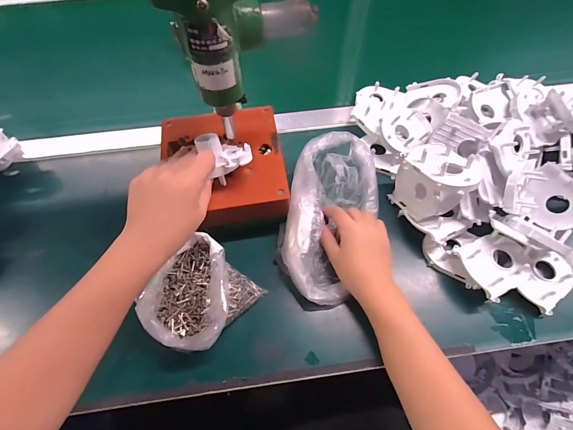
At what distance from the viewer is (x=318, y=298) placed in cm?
36.6

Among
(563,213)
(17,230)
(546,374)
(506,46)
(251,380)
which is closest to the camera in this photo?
(251,380)

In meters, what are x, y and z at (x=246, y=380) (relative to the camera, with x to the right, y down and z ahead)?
(-0.044, 0.182, 0.351)

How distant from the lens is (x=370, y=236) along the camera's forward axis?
38.3 centimetres

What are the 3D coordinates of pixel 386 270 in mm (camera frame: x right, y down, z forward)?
(115, 64, 367)

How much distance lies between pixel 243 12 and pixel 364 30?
745mm

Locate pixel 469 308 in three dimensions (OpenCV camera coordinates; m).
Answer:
(0.223, 0.113, 0.390)

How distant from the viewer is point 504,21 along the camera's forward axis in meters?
0.878

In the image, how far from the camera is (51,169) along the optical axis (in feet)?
1.627

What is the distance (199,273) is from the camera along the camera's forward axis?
0.366 metres

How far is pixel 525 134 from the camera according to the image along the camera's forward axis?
1.381 feet

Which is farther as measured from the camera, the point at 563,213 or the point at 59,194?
the point at 59,194

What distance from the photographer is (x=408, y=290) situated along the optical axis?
39.7 centimetres

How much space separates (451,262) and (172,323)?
33.4cm

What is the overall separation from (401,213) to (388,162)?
0.274 feet

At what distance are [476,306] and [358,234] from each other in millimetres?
170

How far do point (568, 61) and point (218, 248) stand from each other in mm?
940

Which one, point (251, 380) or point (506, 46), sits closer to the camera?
point (251, 380)

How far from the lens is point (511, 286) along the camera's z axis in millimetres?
361

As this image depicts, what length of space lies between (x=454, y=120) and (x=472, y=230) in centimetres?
14.3

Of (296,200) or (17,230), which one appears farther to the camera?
(17,230)

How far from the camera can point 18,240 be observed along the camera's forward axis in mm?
446

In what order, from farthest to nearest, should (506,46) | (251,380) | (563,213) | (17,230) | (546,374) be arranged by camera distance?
(506,46)
(546,374)
(17,230)
(563,213)
(251,380)
